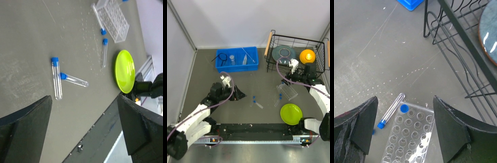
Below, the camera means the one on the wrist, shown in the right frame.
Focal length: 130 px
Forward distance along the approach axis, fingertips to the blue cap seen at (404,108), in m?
0.021 metres from the fingertips.
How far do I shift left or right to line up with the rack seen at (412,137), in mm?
Just about 11 millimetres to the right.
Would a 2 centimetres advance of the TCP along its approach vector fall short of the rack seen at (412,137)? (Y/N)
N
